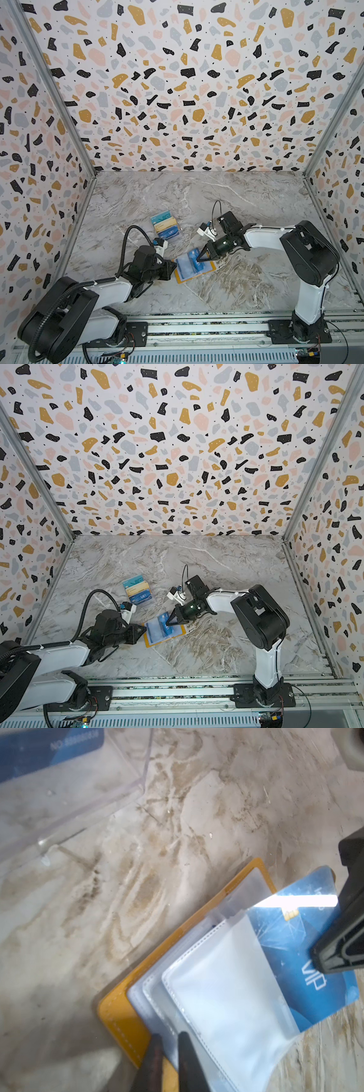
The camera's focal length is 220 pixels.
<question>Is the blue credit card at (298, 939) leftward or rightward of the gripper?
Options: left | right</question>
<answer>right</answer>
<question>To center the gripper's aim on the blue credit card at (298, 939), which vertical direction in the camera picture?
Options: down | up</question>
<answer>up</answer>
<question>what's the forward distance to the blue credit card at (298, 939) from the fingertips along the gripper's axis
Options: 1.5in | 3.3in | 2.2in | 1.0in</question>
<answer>1.5in</answer>
